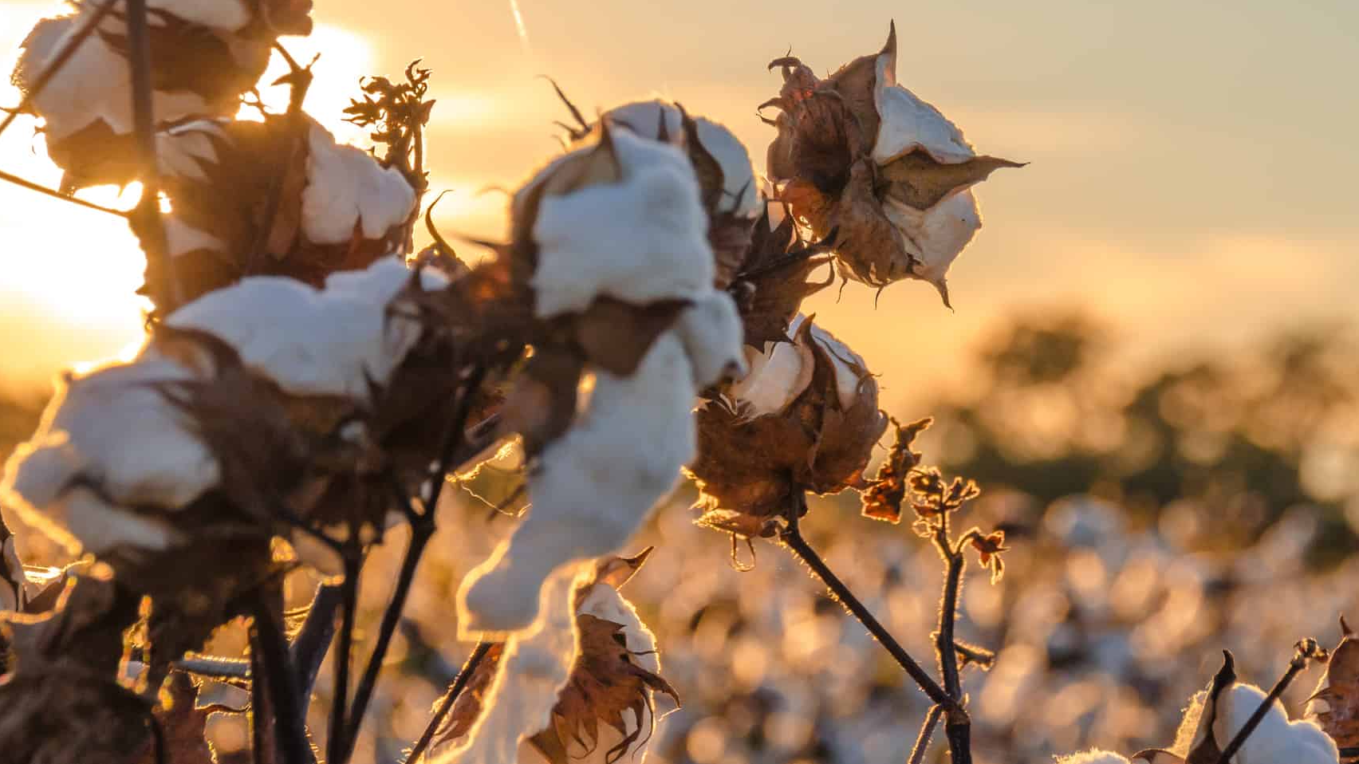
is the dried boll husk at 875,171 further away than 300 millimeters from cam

Yes

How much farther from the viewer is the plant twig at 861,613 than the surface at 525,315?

Looks like 189 millimeters.

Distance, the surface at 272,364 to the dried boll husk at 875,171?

That's roughly 224 millimeters.

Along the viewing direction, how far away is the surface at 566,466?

Close to 410 millimeters.

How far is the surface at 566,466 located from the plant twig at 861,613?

I get 215 millimeters.

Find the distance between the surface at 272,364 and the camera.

That's 418 millimeters.

